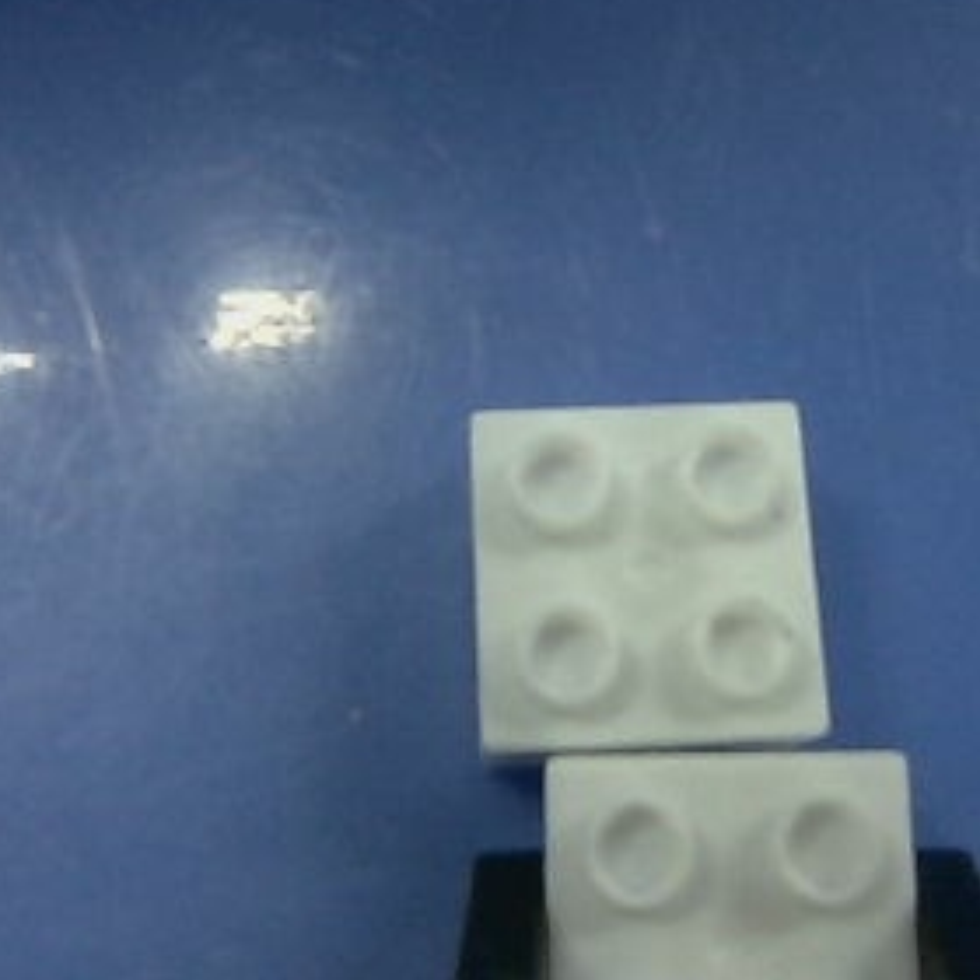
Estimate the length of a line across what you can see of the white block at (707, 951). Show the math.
Actual size ~ 3.2 cm
Opposite edges: (550, 955), (914, 947)
Size in pixels = sqrt((914 - 550)**2 + (955 - 947)**2) = 364 px
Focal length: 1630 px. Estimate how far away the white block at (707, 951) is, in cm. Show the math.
Distance = focal length * actual size / size in pixels = 1630 * 3.2 / 364 = 14.3 cm
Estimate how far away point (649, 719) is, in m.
0.15
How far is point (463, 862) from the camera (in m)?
0.16
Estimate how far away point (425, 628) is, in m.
0.17
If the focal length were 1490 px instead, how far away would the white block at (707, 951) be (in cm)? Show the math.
Distance = focal length * actual size / size in pixels = 1490 * 3.2 / 364 = 13.1 cm
